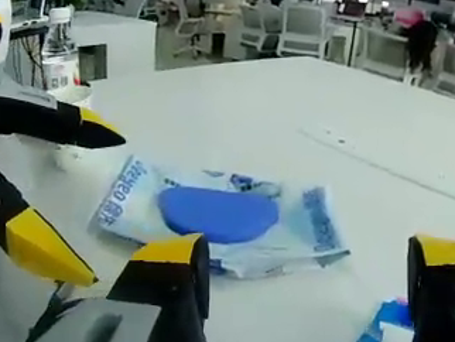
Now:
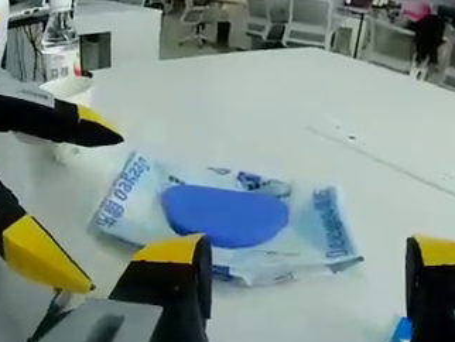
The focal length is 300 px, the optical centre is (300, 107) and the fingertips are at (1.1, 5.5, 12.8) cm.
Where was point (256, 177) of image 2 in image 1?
[248, 179]
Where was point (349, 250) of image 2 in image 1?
[335, 244]
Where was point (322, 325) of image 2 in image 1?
[310, 315]
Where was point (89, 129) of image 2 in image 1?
[91, 130]
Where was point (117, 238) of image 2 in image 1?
[117, 235]
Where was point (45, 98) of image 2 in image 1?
[48, 100]
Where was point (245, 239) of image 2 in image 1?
[237, 235]
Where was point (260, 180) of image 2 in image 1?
[252, 181]
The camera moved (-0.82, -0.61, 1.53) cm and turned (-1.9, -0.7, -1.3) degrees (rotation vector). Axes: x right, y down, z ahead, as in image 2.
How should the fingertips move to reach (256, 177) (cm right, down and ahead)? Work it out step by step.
Same point in image 1: (248, 179)
Lens distortion: too large to triangulate
Estimated depth: about 29.9 cm
Right of the camera: about -4.5 cm
Down from the camera: about 7.2 cm
From the fingertips = (right, down, depth) - fingertips = (-4.5, 7.2, 29.9) - (1.1, 5.5, 12.8) = (-5.6, 1.7, 17.1) cm
Would closing now pinch that exact spot? no
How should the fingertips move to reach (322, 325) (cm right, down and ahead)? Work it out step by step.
Same point in image 1: (310, 315)
Lens distortion: too large to triangulate
Estimated depth: about 16.1 cm
Right of the camera: about 1.5 cm
Down from the camera: about 14.6 cm
From the fingertips = (right, down, depth) - fingertips = (1.5, 14.6, 16.1) - (1.1, 5.5, 12.8) = (0.4, 9.1, 3.3) cm
Would closing now pinch that exact spot? no
